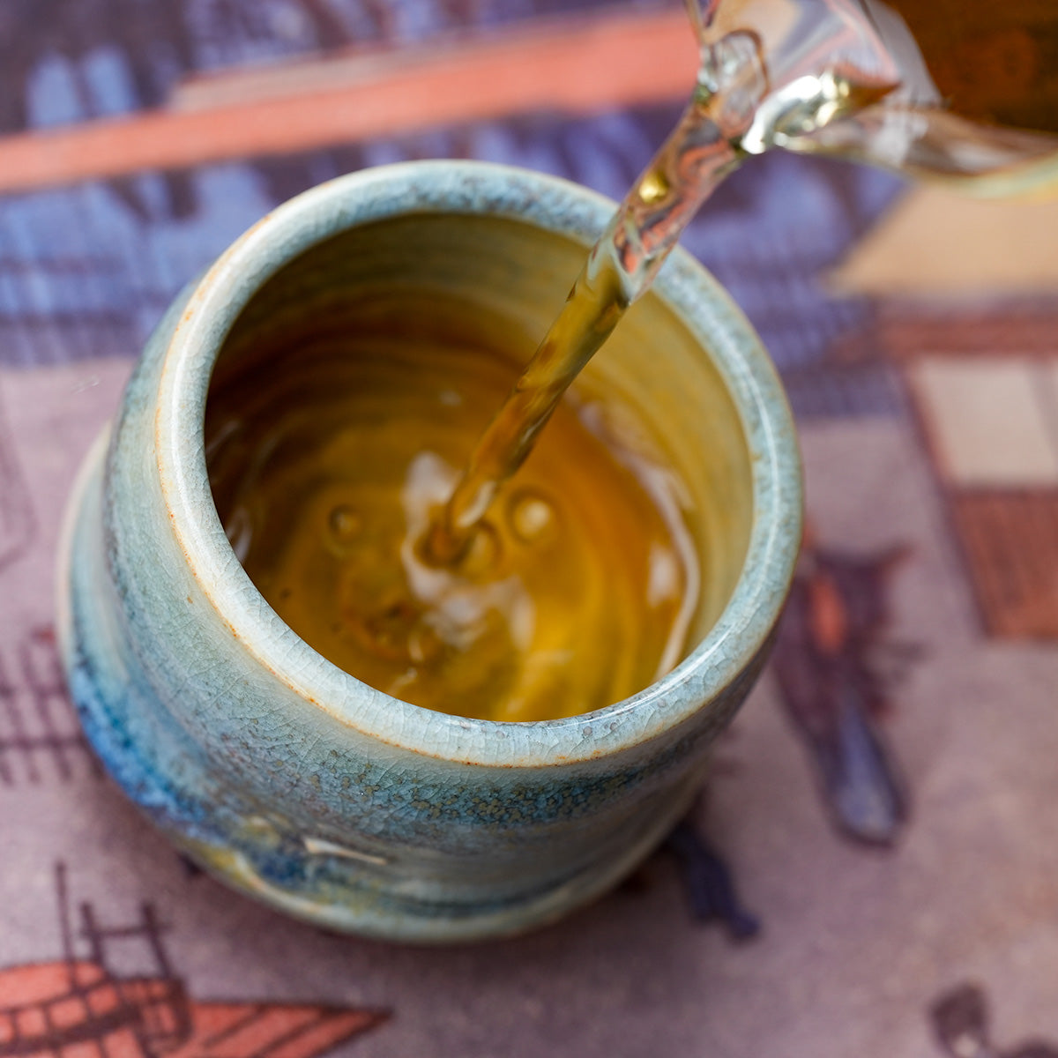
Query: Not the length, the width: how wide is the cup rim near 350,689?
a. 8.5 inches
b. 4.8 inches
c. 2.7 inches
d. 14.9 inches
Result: c
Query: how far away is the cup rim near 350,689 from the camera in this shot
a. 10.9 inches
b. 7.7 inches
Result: b
